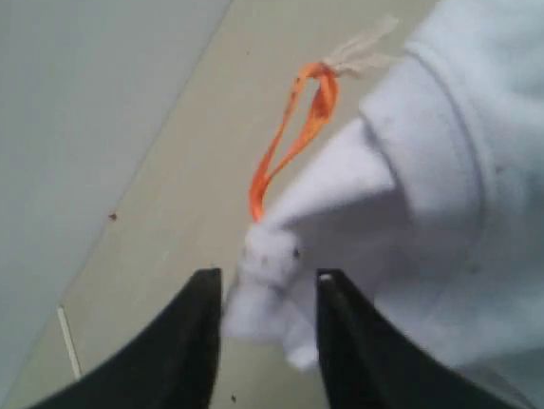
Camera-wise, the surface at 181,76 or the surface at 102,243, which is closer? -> surface at 181,76
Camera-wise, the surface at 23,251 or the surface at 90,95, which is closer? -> surface at 90,95
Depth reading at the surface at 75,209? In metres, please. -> 0.406
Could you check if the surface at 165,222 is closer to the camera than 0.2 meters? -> No
